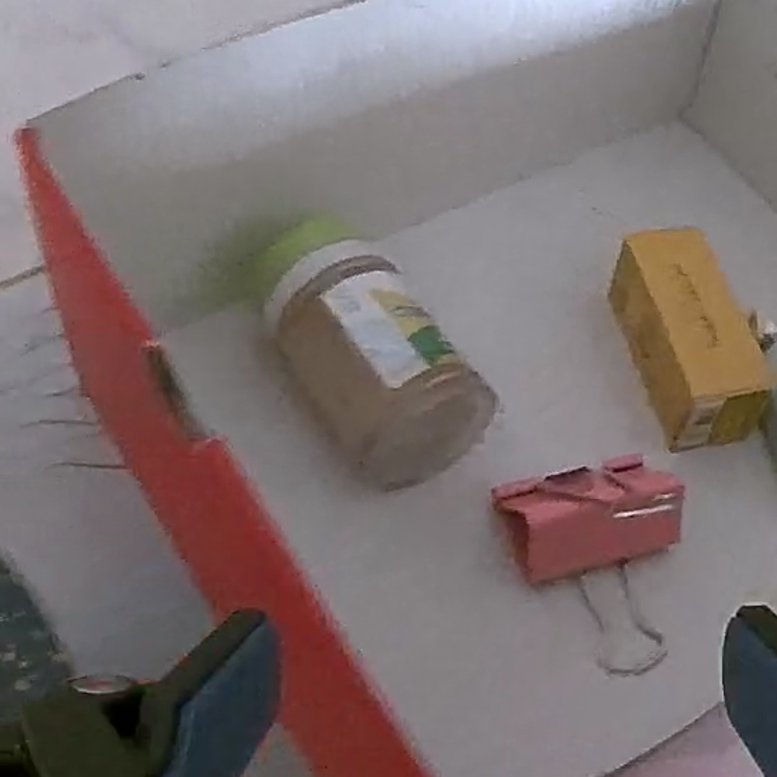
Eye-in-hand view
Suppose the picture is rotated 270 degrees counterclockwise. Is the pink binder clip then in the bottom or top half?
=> bottom
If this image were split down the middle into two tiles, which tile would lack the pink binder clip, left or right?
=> left
